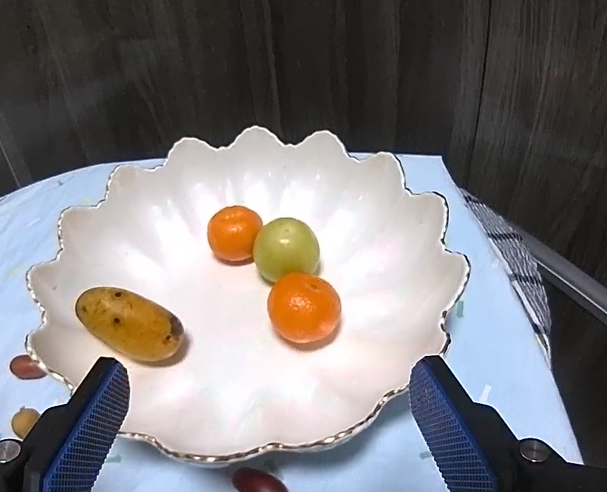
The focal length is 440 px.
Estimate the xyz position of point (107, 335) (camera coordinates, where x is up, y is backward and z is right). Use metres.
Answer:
(-0.055, -0.245, -0.120)

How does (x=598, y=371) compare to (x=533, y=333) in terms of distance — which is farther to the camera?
(x=598, y=371)

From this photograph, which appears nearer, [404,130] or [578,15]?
[578,15]

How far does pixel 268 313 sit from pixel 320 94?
436mm

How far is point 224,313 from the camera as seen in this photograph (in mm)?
304

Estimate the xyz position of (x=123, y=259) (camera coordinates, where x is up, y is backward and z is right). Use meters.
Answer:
(-0.011, -0.328, -0.144)

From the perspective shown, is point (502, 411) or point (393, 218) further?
point (393, 218)

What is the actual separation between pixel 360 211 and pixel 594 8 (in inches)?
10.41

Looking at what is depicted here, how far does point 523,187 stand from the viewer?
0.40 metres

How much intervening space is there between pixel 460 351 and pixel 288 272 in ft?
0.43

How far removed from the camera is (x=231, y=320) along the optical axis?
299 mm

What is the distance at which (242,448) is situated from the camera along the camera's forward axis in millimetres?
208

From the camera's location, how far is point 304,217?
0.36 meters

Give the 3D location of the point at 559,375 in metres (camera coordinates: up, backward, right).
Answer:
(-0.155, -0.447, 0.314)

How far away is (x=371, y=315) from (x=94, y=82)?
0.48m

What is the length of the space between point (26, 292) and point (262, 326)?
0.22m

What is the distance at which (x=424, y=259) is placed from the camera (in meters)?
0.28

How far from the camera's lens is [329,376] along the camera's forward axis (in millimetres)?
261

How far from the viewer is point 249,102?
69.0cm

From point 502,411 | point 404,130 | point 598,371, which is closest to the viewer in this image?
point 502,411

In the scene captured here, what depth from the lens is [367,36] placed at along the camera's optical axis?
48.0 cm

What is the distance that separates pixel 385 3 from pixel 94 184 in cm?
38.8

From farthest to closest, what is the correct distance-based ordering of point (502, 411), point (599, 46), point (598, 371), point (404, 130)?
point (404, 130)
point (598, 371)
point (599, 46)
point (502, 411)
